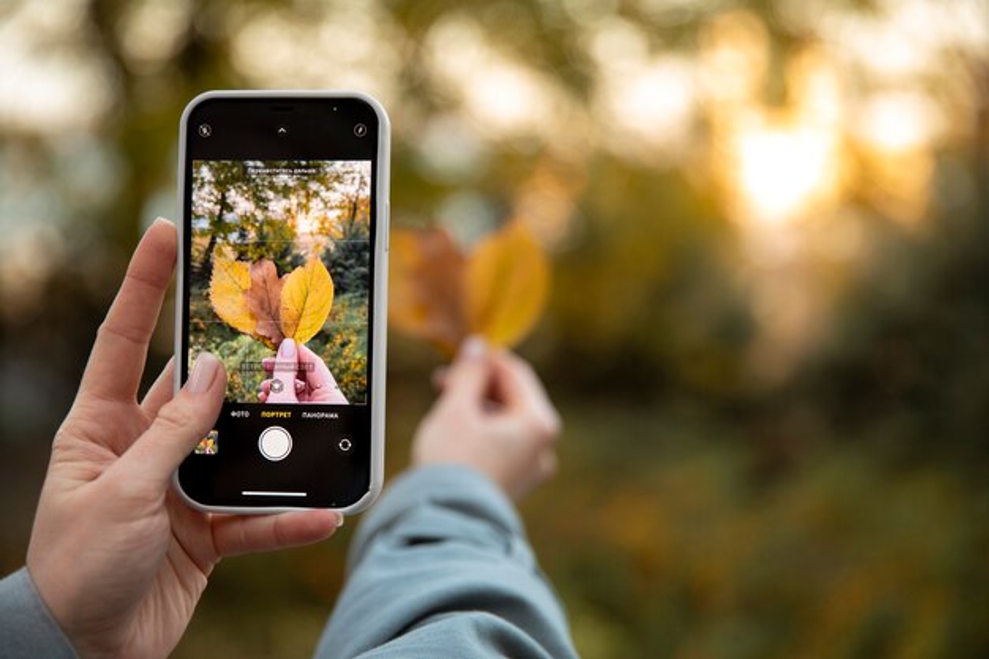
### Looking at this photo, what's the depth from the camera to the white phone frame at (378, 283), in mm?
~544 millimetres

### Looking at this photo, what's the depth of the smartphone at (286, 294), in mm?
~544 millimetres

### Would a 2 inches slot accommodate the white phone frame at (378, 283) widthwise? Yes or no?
No

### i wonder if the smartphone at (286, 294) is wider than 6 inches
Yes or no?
No

